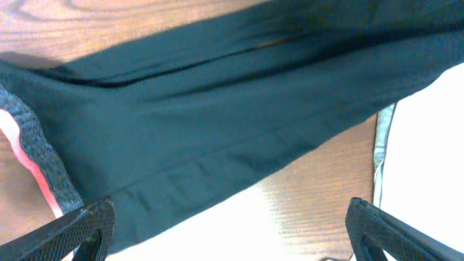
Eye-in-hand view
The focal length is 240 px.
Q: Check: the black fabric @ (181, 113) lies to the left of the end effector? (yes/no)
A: yes
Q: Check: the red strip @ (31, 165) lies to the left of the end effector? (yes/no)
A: yes
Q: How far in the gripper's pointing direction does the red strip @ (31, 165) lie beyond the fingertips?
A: 22.6 cm
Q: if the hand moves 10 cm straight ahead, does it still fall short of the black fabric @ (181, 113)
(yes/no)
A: yes
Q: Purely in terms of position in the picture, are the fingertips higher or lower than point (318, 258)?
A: higher
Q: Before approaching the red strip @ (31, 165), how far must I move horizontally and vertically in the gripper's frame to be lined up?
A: left by 30.4 cm / down by 12.6 cm
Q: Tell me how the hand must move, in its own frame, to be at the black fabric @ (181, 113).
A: left by 7.0 cm / down by 4.6 cm / forward by 24.0 cm
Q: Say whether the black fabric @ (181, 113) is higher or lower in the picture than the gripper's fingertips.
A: higher
